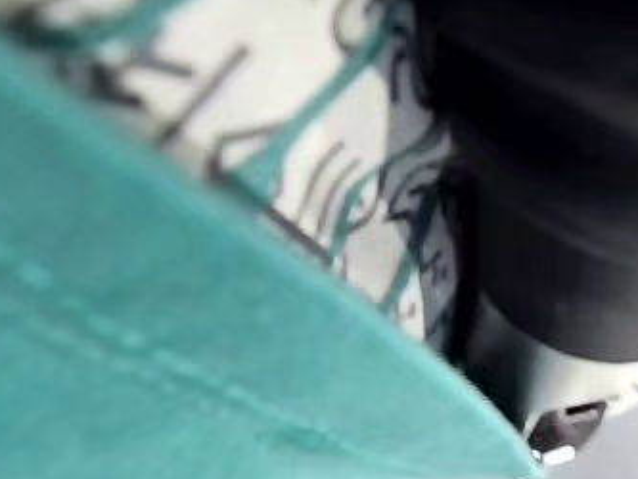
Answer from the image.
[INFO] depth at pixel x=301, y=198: 6.3 centimeters
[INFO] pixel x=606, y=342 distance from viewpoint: 7.4 centimeters
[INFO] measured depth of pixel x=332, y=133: 6.2 centimeters
